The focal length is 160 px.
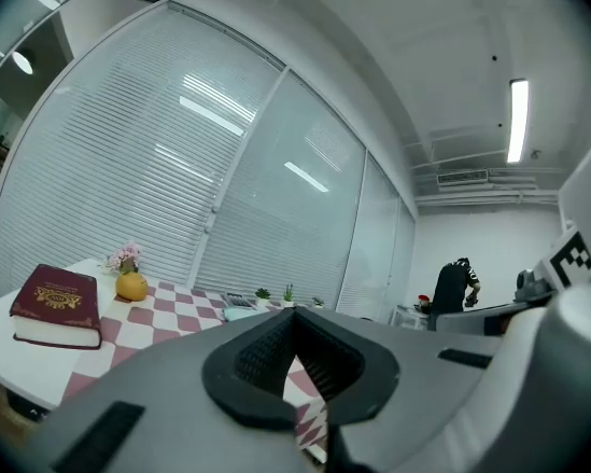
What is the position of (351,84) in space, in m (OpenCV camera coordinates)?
(0.653, -1.710, 1.358)

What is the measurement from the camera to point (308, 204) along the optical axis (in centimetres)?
106.7

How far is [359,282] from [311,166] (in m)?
1.140

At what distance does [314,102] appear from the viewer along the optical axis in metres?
1.066

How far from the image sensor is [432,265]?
2458 mm

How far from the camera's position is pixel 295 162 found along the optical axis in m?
0.985

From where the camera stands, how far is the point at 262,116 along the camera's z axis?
0.812 metres

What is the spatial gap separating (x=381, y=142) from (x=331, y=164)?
116.5 centimetres

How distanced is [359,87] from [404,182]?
1585 millimetres

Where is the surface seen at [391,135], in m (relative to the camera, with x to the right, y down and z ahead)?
(1.465, -1.507, 1.997)

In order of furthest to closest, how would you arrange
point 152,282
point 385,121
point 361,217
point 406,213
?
point 406,213 → point 385,121 → point 361,217 → point 152,282

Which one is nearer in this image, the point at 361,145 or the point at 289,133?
the point at 289,133

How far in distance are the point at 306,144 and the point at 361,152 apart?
766 mm

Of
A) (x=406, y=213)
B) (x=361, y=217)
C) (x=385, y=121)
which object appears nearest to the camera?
(x=361, y=217)

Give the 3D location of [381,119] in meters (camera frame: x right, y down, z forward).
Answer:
(1.218, -1.615, 1.794)

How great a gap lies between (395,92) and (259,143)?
223.3 cm

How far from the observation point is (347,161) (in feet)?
4.317

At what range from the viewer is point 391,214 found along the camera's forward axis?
1.957 meters

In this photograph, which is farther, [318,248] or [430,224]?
[430,224]

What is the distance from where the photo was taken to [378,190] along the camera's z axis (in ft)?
5.577

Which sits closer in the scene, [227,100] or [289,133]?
[227,100]

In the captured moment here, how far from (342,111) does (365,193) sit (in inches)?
32.14

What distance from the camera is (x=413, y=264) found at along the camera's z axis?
269.6 cm
